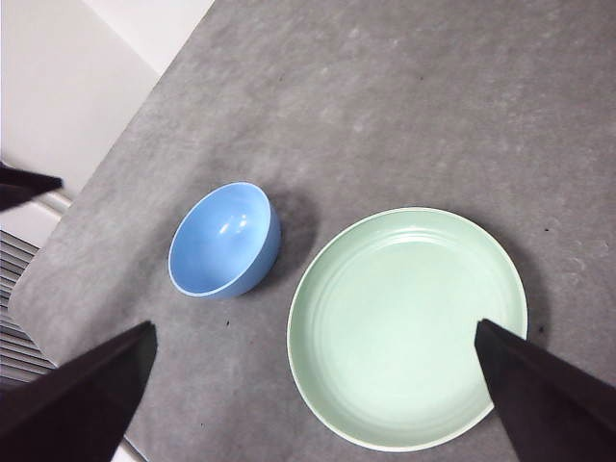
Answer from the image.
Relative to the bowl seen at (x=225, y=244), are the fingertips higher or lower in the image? In the image, the fingertips appear lower than the bowl seen at (x=225, y=244).
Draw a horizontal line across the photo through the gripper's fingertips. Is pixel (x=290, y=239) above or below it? In the photo, pixel (x=290, y=239) is above the gripper's fingertips.
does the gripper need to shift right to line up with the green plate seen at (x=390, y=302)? Yep.
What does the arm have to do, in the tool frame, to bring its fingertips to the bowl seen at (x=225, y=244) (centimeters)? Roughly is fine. In the gripper frame, the offset from the fingertips to the bowl seen at (x=225, y=244) is 11 cm to the left, 13 cm down and 37 cm forward.
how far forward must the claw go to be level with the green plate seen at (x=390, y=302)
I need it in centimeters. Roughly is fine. That'd be 23 cm.
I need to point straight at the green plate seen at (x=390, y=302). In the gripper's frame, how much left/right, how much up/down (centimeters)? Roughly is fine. The gripper should go 7 cm to the right and 13 cm down.
